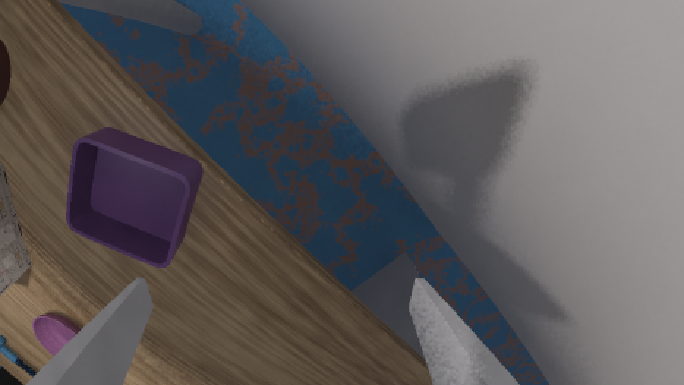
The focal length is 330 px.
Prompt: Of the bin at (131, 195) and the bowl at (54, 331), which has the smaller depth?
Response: The bin.

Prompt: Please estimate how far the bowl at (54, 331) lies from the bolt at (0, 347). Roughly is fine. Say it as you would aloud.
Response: Twenty-one centimetres.

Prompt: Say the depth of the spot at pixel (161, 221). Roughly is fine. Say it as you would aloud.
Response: Thirty-four centimetres.

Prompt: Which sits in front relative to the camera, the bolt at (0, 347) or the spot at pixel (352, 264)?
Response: The bolt at (0, 347).

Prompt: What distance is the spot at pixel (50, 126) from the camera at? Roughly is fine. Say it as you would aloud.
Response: Twenty-seven centimetres.

